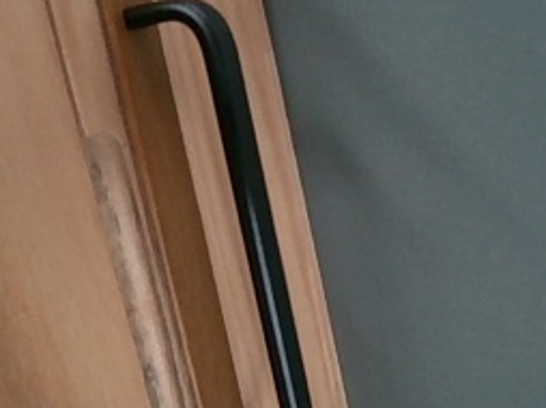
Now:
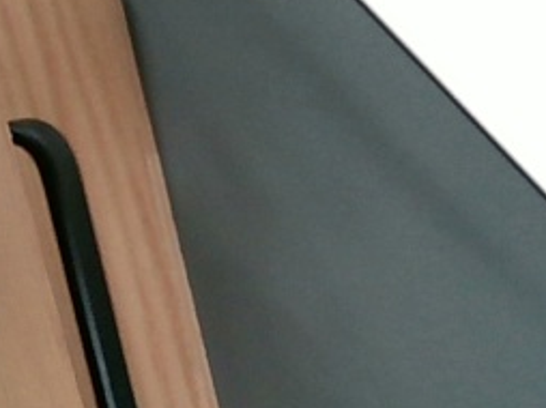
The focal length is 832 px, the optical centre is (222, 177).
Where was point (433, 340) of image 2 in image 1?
[545, 234]
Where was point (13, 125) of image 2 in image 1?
[166, 4]
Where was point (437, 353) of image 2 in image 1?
out of view
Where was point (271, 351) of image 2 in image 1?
[381, 245]
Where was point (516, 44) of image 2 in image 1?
out of view
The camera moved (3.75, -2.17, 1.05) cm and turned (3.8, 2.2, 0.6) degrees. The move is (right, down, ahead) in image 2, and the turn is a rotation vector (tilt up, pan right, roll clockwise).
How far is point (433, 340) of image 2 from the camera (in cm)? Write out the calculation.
Same point in image 1: (545, 234)
Lens distortion: small
Corrected for the turn = (545, 234) rotated by (-3.8, -2.2, -0.6) degrees = (512, 285)
Disparity in x = 512 - 433 = 79 px
Pixels from centre = 512 - 222 = 290 px
Depth = (focal length · move right - pixels from centre · move ahead) / disparity = (832 · 3.75 - 290 · 1.05) / 79 = (3120 - 304.5) / 79 = 2815.5 / 79 = 35.6 cm
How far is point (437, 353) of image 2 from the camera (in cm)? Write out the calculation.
Same point in image 1: out of view, so can't triangulate
Estimated depth ≈ 34.8 cm
